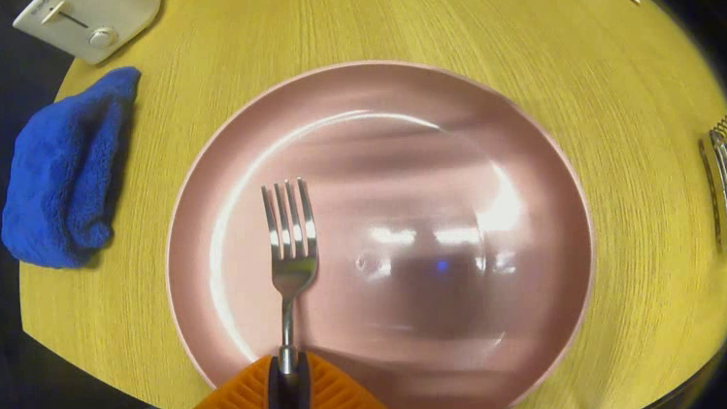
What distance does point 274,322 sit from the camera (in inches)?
5.90

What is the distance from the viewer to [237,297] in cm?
15.4

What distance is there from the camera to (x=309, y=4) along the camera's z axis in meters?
0.218

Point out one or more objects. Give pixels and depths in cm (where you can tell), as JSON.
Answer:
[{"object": "fork", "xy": [290, 247], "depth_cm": 15.5}, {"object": "pink plate", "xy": [536, 164], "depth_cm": 13.4}, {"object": "tabletop", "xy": [439, 9]}]

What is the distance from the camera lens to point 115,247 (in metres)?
0.188

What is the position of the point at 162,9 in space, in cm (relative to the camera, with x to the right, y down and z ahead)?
(-23.4, -31.0, 27.9)

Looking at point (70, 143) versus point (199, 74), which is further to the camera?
point (199, 74)

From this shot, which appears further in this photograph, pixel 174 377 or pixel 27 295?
pixel 27 295

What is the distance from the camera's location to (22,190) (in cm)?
15.3

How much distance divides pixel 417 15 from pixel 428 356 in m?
0.248

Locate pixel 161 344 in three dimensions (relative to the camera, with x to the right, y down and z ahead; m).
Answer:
(-0.130, 0.106, 0.159)

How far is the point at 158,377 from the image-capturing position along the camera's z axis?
0.153 metres

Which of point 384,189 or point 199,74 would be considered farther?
point 199,74

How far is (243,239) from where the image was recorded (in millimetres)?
162

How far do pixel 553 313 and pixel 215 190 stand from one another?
7.31 inches

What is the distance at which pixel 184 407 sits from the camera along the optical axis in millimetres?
144

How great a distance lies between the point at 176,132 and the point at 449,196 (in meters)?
0.196

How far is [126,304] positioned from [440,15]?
33.8 cm
